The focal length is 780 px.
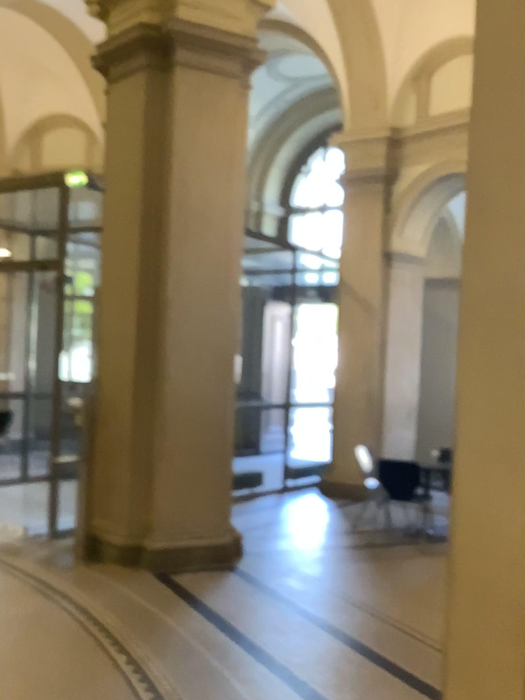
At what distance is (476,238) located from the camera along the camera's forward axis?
8.66ft

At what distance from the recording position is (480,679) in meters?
2.48

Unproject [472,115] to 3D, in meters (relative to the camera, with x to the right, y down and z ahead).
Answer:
(0.74, -0.83, 2.77)

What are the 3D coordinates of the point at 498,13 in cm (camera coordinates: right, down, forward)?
(79, -112, 264)

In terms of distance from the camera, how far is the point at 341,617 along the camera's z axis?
16.1 ft

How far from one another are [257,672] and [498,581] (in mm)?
2057

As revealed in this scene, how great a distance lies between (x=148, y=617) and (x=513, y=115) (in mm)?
3622

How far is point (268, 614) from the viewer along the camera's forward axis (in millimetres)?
4913

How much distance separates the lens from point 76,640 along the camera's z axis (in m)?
4.40

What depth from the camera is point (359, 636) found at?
461cm

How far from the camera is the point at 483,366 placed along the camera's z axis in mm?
2564

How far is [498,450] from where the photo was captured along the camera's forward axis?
8.05 ft

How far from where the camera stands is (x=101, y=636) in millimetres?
4466

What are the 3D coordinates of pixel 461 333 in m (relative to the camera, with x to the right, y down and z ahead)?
(0.69, -0.06, 2.71)
